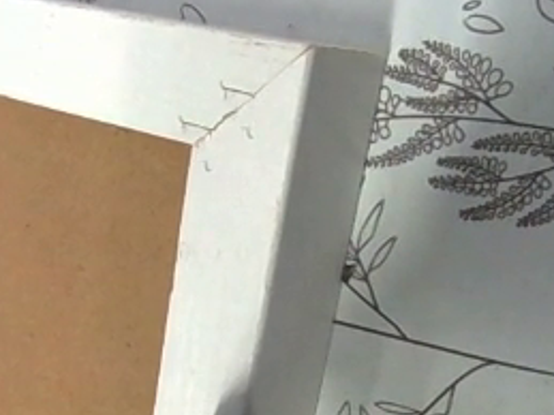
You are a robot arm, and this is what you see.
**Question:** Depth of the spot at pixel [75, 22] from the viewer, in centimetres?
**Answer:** 16.1

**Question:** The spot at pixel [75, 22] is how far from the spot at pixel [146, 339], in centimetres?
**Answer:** 5.6

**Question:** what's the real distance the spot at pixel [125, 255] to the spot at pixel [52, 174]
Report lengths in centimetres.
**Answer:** 2.2

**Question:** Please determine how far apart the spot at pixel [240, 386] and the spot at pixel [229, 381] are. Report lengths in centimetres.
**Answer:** 0.2

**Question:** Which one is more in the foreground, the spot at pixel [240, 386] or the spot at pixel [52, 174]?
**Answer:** spot at pixel [240, 386]

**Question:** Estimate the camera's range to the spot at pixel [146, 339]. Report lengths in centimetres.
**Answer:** 16.2

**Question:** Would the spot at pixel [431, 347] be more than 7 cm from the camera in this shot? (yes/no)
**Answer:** yes

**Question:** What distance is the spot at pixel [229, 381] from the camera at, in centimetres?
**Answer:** 14.7

